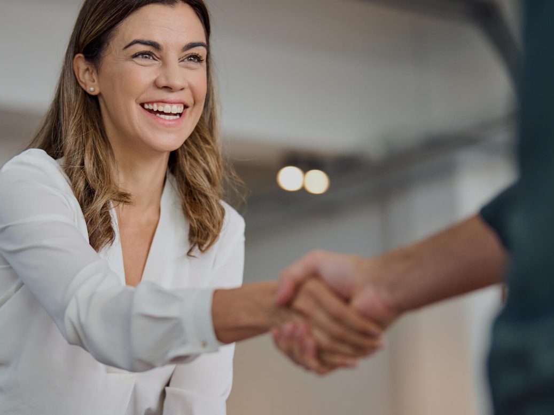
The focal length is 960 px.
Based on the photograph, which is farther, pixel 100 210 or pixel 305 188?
pixel 305 188

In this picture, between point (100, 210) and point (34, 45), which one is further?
point (34, 45)

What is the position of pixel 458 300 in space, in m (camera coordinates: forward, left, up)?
(5.58, -1.03, -0.53)

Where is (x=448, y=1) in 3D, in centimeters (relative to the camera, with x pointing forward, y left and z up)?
(485, -85, 103)

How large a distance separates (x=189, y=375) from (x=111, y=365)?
0.40 m

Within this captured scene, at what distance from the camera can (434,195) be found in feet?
18.8

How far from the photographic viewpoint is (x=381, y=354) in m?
5.83

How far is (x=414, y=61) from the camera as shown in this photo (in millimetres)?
5306

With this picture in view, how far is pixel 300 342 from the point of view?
125 centimetres

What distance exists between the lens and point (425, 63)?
5195 millimetres

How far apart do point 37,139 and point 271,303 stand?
909 millimetres

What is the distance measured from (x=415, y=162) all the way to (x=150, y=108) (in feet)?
12.0

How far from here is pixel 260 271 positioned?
262 inches

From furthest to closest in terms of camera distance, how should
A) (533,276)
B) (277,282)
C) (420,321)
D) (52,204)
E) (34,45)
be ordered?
(420,321)
(34,45)
(52,204)
(277,282)
(533,276)

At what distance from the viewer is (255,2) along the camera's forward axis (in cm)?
505

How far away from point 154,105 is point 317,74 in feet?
12.9

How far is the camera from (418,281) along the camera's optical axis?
1031 mm

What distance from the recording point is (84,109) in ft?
6.38

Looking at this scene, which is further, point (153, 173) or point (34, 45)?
point (34, 45)

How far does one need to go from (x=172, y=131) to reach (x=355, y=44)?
3.94 meters

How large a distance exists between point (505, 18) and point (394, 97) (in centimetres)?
74

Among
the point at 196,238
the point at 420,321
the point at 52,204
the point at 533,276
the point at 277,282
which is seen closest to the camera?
the point at 533,276

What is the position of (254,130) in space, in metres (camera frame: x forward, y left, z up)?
(5.42, 0.13, 0.43)
